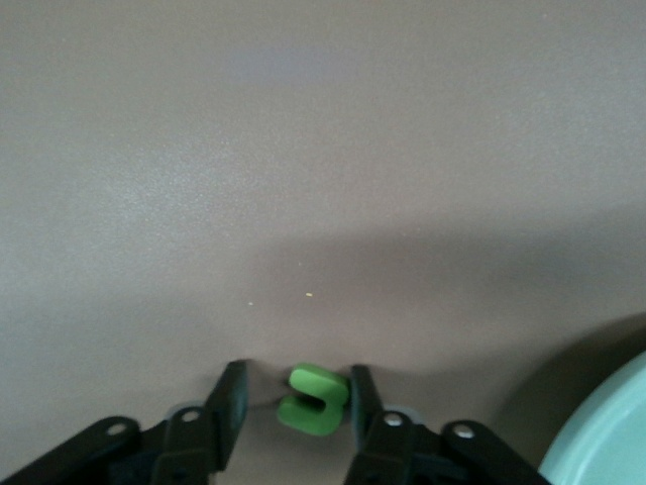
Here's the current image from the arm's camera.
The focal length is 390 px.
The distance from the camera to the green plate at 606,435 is 124 mm.
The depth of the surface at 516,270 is 148 mm.
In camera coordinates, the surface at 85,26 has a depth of 153 mm.
